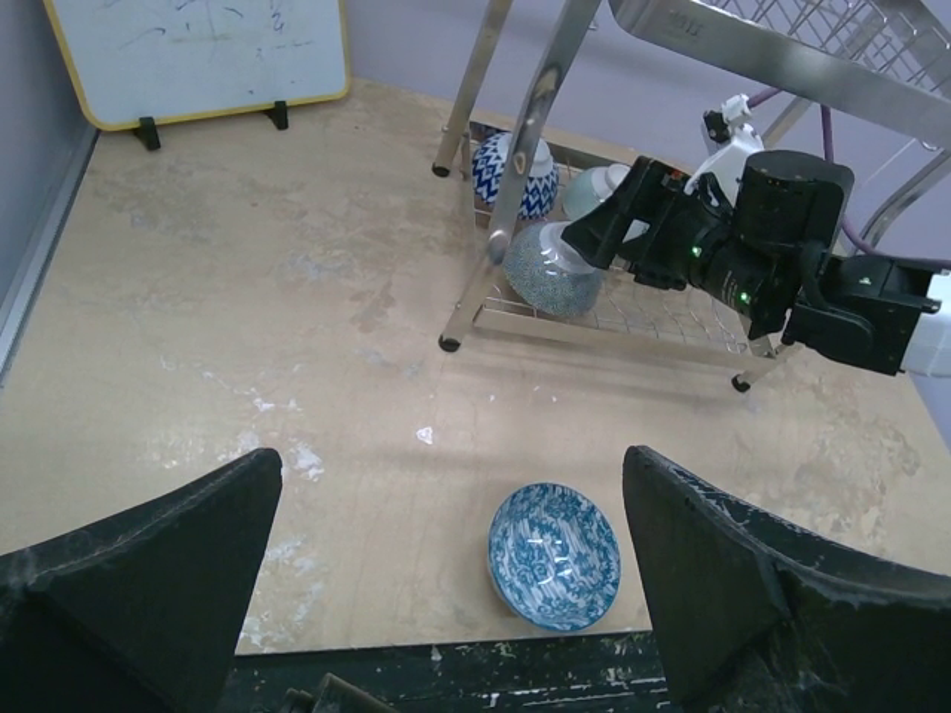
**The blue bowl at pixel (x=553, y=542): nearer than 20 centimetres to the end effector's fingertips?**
No

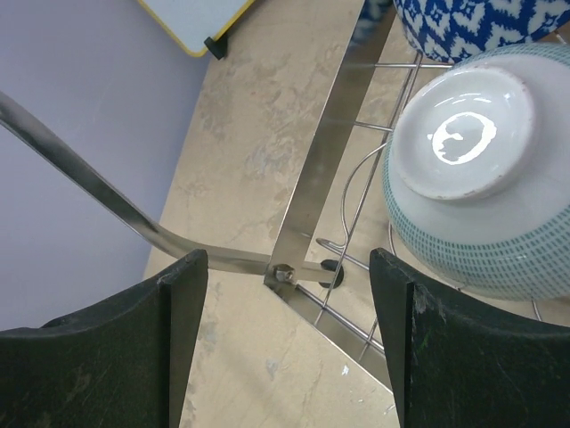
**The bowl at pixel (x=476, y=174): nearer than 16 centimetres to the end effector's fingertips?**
Yes

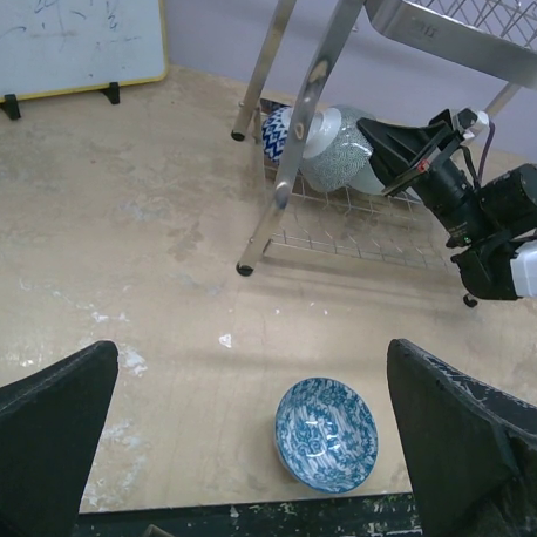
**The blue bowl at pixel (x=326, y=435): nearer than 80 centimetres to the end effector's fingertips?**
Yes

